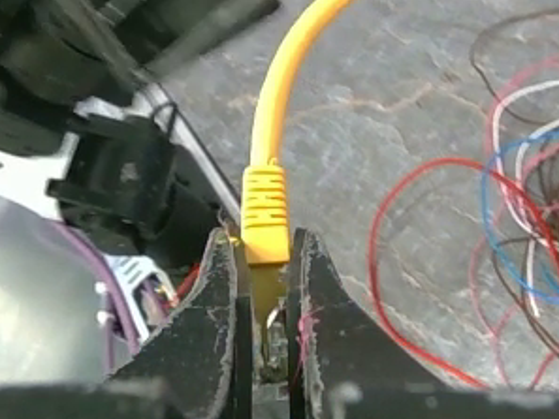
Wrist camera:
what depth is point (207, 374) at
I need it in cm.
about 8.0 cm

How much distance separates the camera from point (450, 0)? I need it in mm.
about 578 mm

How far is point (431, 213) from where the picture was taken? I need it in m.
about 0.512 m

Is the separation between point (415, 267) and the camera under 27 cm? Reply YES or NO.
NO

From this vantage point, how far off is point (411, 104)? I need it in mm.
about 558 mm

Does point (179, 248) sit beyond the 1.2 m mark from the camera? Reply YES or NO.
NO

